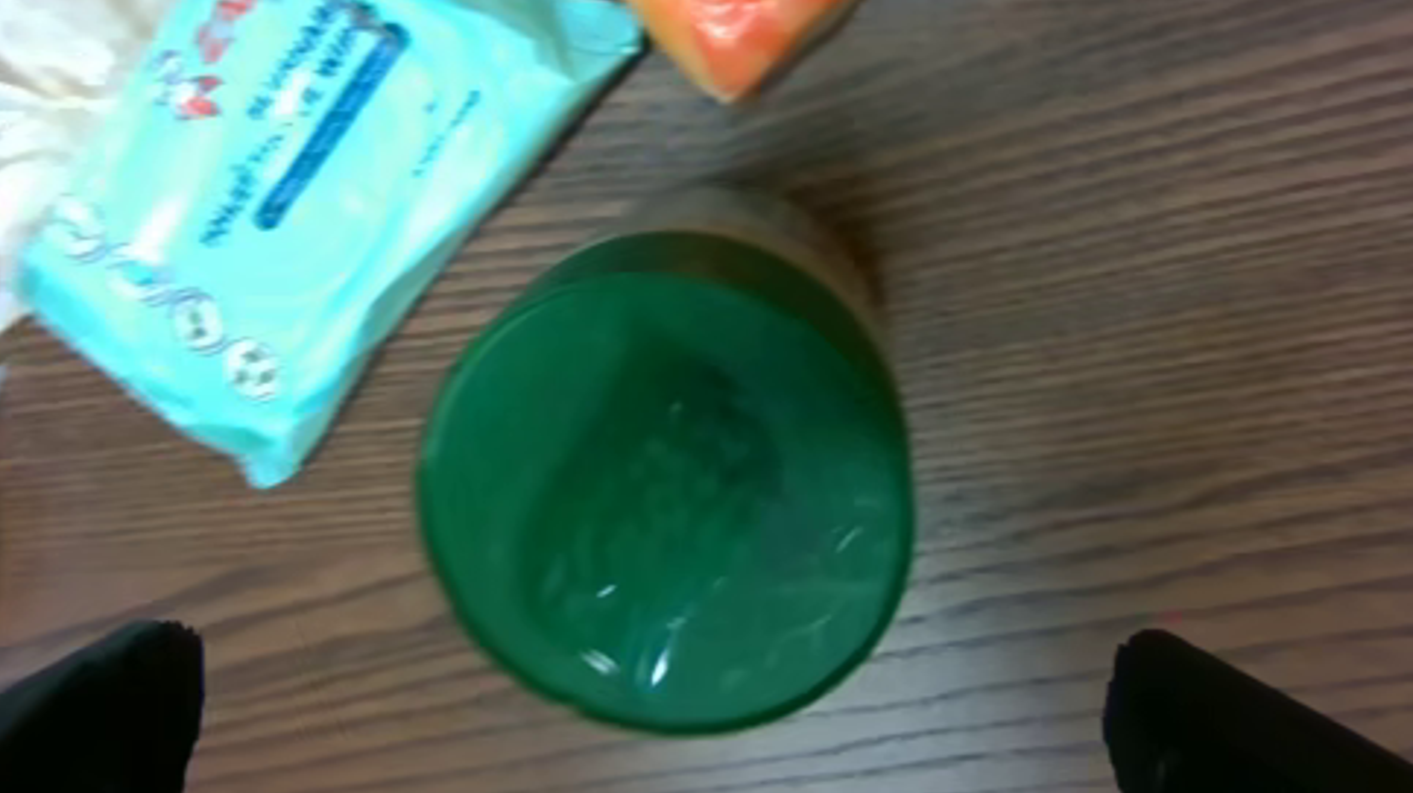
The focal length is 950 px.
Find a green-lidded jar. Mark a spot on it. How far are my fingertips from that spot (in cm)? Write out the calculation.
Where the fingertips would meet: at (656, 675), depth ≈ 9.5 cm
Green-lidded jar: at (671, 481), depth ≈ 12.2 cm
Ahead = object depth - fingertip depth = 12.2 - 9.5 = 2.7 cm
Right of the fingertips ≈ 0.2 cm
Down from the fingertips ≈ -1.5 cm
Distance = √(ahead² + right² + down²) = √(2.7² + 0.2² + (-1.5)²) = 3.1 cm
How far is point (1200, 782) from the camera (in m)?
0.079
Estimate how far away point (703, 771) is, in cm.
23.1
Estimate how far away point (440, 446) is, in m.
0.125
